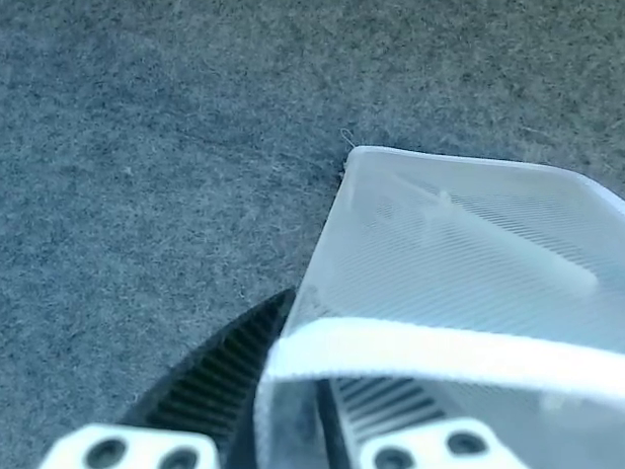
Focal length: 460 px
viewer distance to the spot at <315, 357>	0.106 meters
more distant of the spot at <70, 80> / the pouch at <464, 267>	The spot at <70, 80>
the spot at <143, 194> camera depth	0.277 meters
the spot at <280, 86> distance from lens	0.282 meters
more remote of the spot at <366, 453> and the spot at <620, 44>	The spot at <620, 44>
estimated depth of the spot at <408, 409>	0.088 meters
